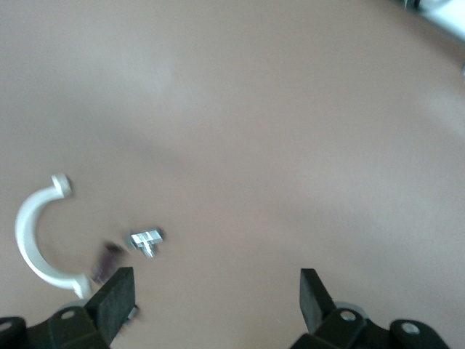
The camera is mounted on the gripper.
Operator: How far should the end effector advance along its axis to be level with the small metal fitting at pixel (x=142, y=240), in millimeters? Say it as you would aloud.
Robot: two hundred eighty-five millimetres
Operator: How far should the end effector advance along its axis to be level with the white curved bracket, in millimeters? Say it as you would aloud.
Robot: two hundred ninety-three millimetres
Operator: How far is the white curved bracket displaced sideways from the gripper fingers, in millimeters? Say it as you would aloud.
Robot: left by three hundred twenty-four millimetres
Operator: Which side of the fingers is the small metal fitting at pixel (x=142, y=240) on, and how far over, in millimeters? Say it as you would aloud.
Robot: left by one hundred thirty-nine millimetres
